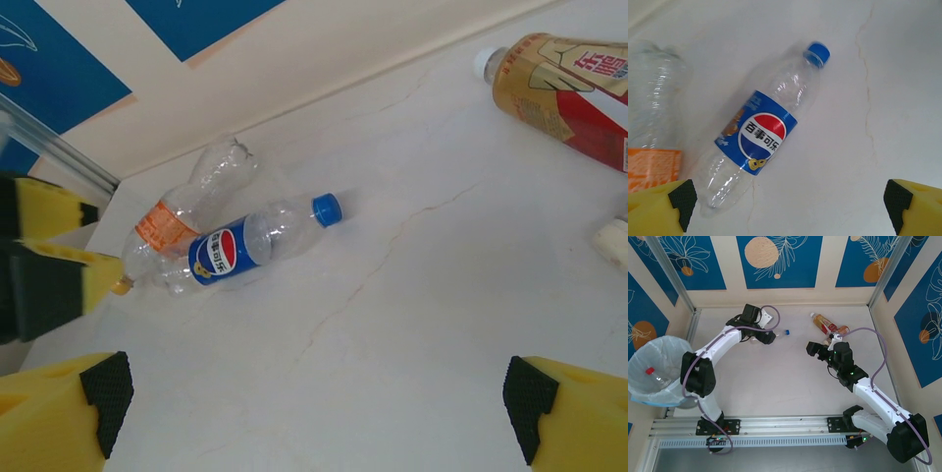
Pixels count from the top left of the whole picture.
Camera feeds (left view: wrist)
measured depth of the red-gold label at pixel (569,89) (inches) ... 10.5
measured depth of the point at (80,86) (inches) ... 25.4
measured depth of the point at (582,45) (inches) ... 10.8
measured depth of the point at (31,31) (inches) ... 22.5
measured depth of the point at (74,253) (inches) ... 9.6
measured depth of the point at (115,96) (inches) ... 25.7
